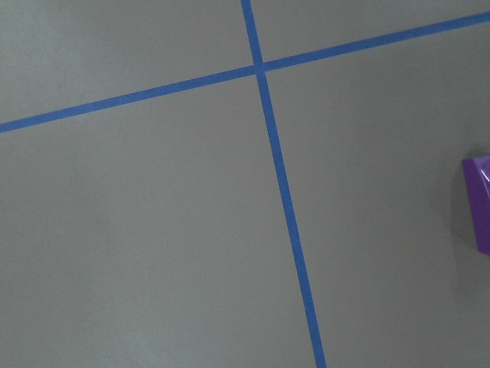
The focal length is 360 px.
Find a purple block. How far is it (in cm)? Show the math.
Position in the image: (477, 168)
Edges: (476, 158), (476, 241)
Size in the image = 241 − 158 = 83 px
Real size ≈ 8.2 cm
Depth = focal length × real size ÷ size in the image = 360 × 8.2 ÷ 83 = 35.6 cm
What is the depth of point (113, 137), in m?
0.384
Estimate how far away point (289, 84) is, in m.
0.369
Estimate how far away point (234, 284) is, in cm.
37.0
